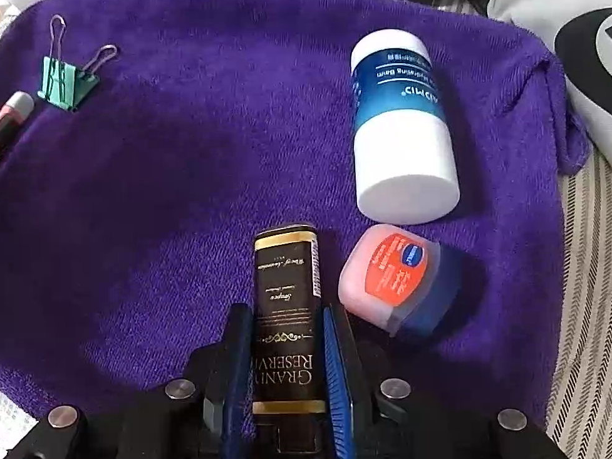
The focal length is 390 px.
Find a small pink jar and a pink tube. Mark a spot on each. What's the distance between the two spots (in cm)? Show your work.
Small pink jar: at (394, 277), depth ≈ 11.2 cm
Pink tube: at (6, 119), depth ≈ 18.2 cm
Gap in the image plane ≈ 21.6 cm
Depth gap = 18.2 − 11.2 = 7.0 cm
Distance = √(gap in the image plane² + depth gap²) = √(21.6² + 7.0²) = 22.7 cm
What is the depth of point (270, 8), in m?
0.18
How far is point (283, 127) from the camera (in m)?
0.17
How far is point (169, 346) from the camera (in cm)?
12.9
